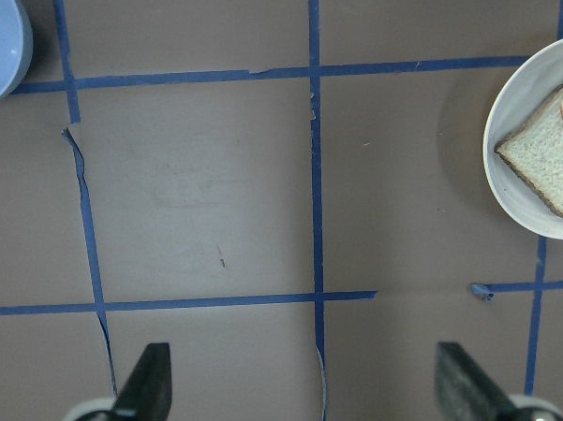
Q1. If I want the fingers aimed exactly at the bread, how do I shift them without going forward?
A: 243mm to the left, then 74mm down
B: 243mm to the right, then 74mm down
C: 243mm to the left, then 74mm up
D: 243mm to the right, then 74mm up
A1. D

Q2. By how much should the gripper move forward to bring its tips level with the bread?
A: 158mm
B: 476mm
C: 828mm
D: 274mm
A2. D

